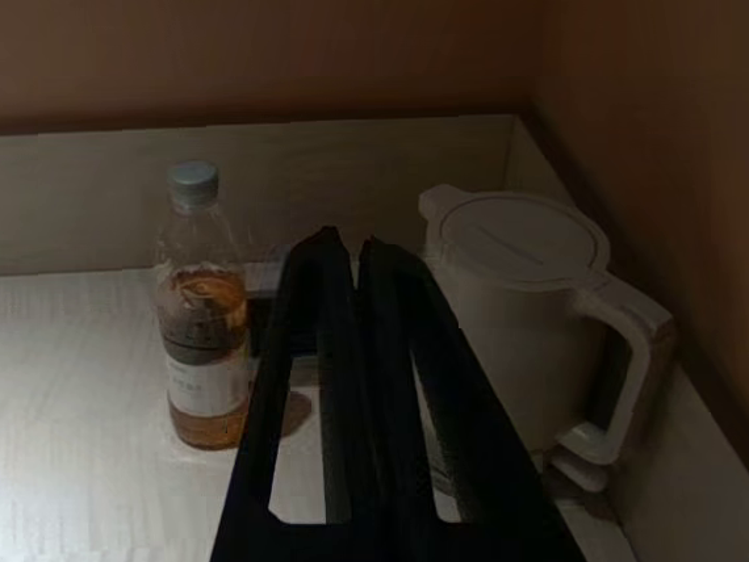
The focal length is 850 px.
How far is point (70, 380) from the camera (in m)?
0.71
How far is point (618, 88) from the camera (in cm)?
59.7
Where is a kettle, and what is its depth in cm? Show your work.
Pixel: (515, 248)
Opposite edges: (496, 193), (631, 442)
Apparent size = sqrt((631 - 496)**2 + (442 - 193)**2) = 283 px
Real size ~ 18.3 cm
Depth = focal length * real size / apparent size = 850 * 18.3 / 283 = 55.0 cm
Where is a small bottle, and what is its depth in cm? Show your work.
Pixel: (200, 272)
Opposite edges: (155, 306), (246, 303)
Apparent size = sqrt((246 - 155)**2 + (306 - 303)**2) = 91 px
Real size ~ 6.1 cm
Depth = focal length * real size / apparent size = 850 * 6.1 / 91 = 57.0 cm
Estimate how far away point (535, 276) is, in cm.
51.3
